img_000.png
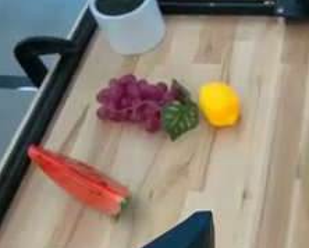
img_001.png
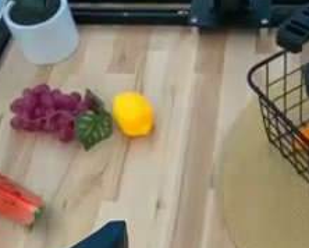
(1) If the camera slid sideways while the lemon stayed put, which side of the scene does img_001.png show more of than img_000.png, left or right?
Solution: Right.
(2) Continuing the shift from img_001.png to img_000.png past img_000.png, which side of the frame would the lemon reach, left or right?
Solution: Right.
